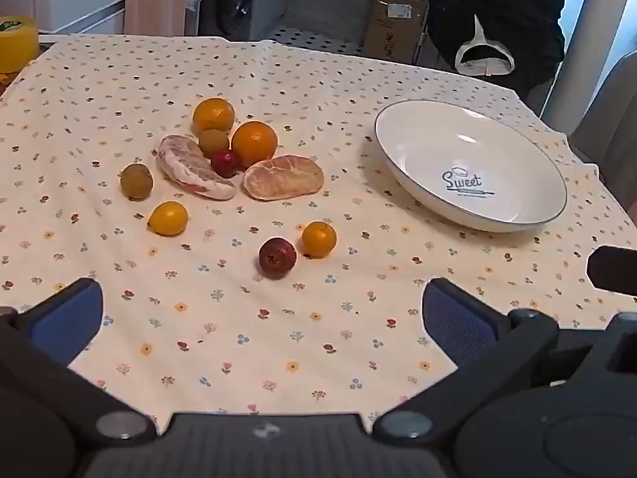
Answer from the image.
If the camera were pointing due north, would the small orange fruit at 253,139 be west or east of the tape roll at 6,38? east
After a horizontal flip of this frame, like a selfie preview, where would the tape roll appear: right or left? right
